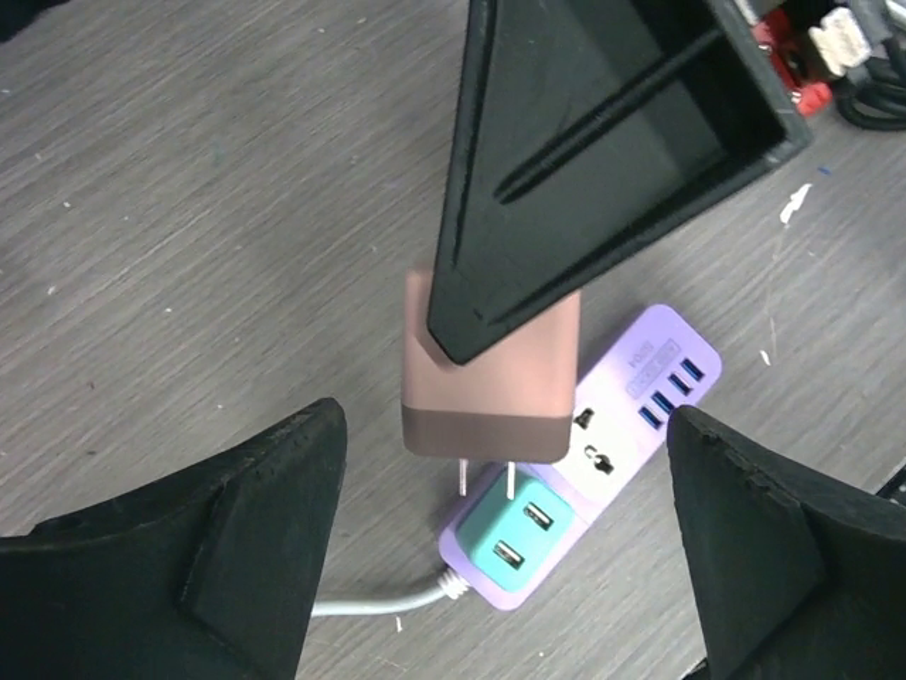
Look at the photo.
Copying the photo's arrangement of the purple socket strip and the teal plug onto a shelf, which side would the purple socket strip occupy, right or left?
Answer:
Right
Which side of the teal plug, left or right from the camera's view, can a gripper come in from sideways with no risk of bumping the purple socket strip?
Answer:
Left
